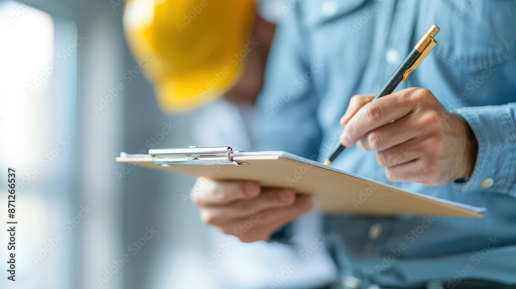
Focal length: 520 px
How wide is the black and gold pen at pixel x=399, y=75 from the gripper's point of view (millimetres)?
11 mm
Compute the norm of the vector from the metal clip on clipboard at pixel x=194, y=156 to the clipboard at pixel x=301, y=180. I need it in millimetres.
92 mm
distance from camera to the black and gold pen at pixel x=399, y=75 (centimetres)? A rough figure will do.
41 cm
